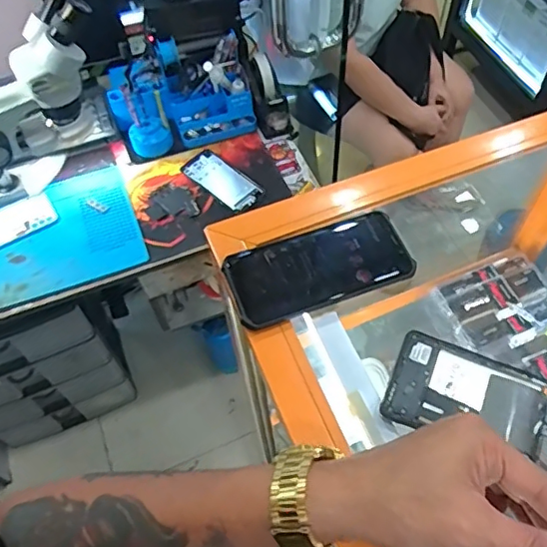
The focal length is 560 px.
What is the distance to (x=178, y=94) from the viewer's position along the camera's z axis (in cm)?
107.9

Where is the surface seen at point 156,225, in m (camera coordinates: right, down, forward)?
(-0.203, -0.085, 0.991)

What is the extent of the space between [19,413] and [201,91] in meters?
0.862

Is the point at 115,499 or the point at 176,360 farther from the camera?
the point at 176,360

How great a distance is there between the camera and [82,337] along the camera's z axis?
4.009ft

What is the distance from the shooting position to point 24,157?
1009 mm

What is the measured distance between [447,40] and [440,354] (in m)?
2.117

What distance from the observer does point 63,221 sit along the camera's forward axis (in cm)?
99.3

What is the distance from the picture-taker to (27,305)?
0.917 meters

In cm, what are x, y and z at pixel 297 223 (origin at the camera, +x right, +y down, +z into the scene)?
(2.2, -4.5, 49.1)

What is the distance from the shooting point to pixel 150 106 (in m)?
1.047

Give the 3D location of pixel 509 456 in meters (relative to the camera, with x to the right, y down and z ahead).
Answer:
(0.124, 0.096, 0.285)

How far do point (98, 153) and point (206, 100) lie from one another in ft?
0.740

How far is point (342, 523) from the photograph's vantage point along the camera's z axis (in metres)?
0.294

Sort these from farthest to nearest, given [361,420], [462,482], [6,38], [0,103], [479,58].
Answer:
1. [479,58]
2. [6,38]
3. [0,103]
4. [361,420]
5. [462,482]

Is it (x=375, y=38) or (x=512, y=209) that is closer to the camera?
(x=512, y=209)

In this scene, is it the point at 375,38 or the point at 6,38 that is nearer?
the point at 6,38

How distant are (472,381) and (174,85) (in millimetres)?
859

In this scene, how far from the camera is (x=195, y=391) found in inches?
62.40

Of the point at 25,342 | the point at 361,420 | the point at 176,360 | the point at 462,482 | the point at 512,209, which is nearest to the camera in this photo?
the point at 462,482

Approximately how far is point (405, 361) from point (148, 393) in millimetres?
1272

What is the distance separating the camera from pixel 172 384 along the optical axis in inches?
62.35

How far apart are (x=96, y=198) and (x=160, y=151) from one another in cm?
14.4
